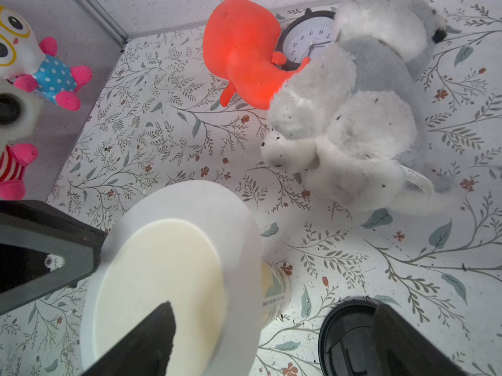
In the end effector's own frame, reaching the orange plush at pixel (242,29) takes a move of 4.7 centimeters left, 14.2 centimeters up and 30.8 centimeters forward.
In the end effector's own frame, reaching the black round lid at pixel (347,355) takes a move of 6.8 centimeters right, 13.4 centimeters down and 6.0 centimeters forward.
